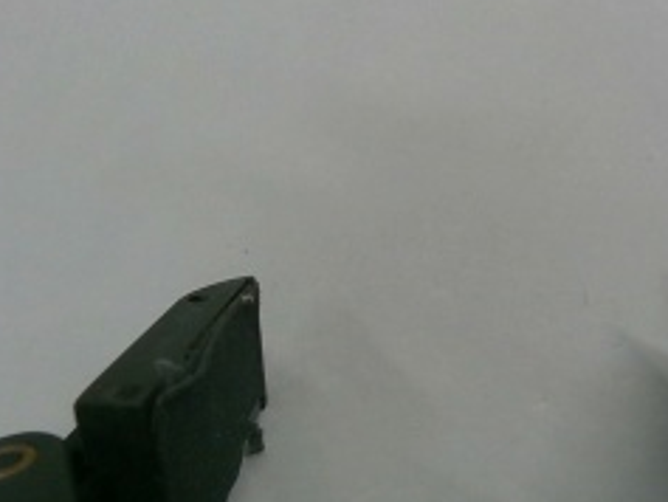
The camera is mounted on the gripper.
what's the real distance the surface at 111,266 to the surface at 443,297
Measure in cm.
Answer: Approx. 6.6 cm.
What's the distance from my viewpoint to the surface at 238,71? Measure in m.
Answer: Approx. 0.157 m.
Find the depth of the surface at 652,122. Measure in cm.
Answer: Approx. 14.1 cm.
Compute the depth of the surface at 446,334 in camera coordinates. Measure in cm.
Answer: Approx. 11.7 cm.
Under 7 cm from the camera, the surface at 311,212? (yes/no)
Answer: No.
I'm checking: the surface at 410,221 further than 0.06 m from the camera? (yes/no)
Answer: Yes.
